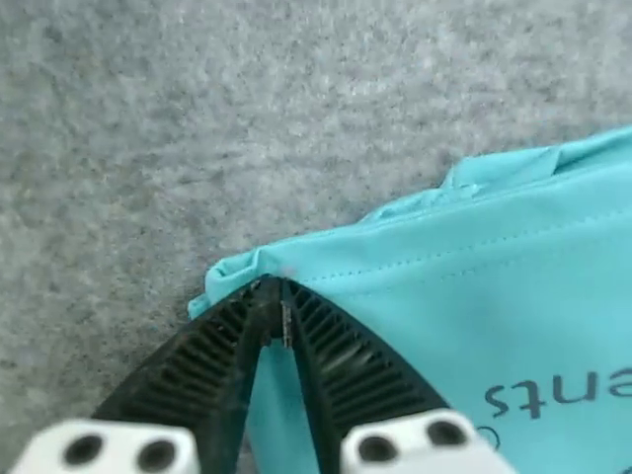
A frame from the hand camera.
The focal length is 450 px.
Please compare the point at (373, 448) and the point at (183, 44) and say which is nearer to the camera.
the point at (373, 448)
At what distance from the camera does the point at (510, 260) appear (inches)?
5.2 inches
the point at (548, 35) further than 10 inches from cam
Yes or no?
no
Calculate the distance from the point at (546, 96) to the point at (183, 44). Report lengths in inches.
4.0 inches
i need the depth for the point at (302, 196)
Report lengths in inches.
5.1 inches
